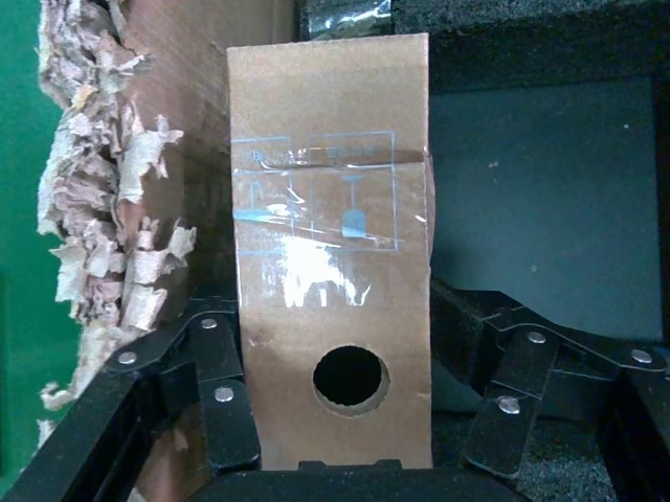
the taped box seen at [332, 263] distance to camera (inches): 4.9
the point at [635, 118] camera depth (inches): 12.4
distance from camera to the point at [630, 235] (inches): 12.5
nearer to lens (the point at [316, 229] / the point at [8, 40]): point at [316, 229]
